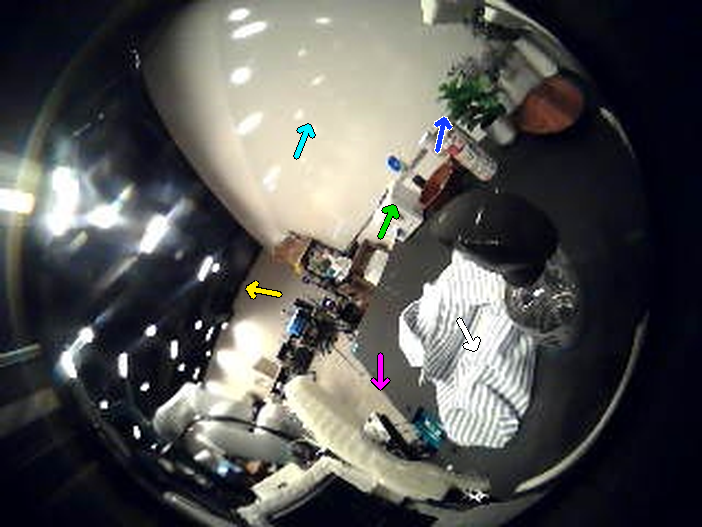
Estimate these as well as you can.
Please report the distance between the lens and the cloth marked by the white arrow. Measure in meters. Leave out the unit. 0.192
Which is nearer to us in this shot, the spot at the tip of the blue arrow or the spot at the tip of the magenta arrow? spot at the tip of the magenta arrow
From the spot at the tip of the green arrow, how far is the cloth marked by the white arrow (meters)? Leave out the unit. 0.591
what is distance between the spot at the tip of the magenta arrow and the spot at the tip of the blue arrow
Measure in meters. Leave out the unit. 0.966
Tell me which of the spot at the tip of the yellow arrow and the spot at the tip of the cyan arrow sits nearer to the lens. spot at the tip of the cyan arrow
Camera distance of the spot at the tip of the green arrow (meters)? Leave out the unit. 0.666
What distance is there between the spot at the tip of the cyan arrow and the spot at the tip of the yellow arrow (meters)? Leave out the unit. 6.796
